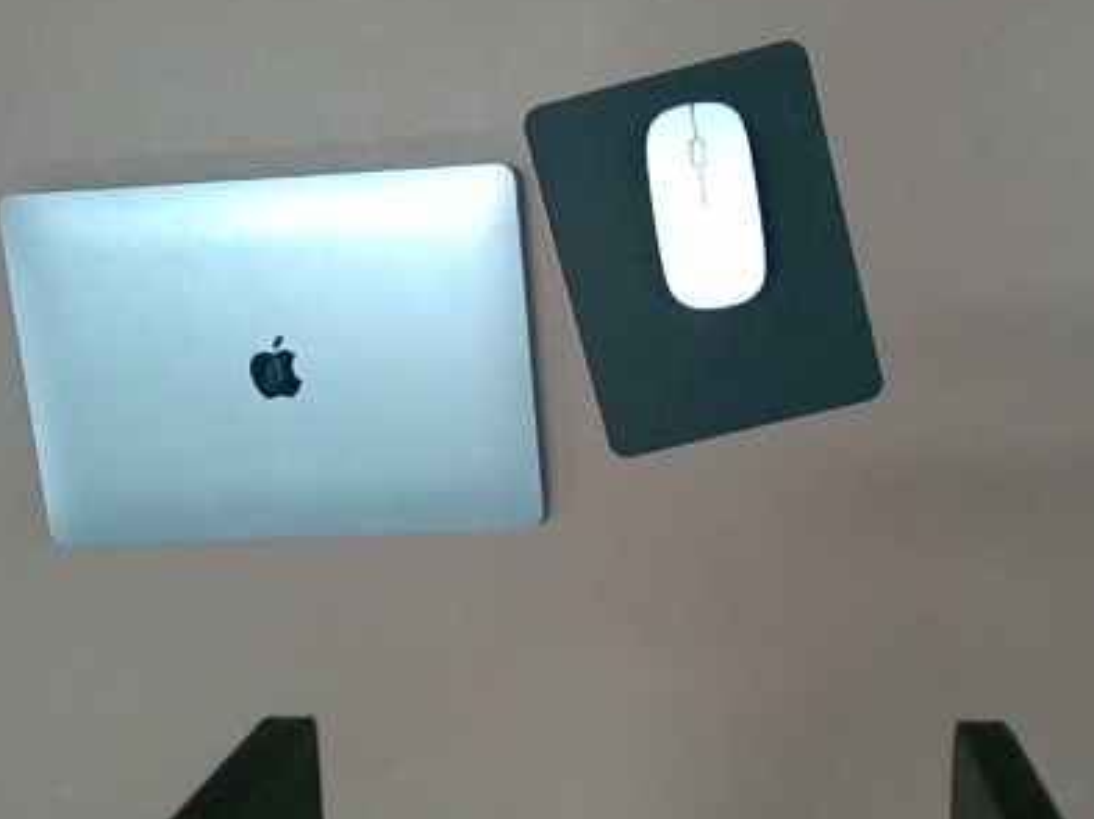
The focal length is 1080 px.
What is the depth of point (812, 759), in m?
0.663
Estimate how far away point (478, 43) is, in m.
0.603
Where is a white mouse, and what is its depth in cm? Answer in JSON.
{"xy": [698, 142], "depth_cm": 58.7}
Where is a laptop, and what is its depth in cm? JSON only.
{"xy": [265, 356], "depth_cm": 62.6}
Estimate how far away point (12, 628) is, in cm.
66.6
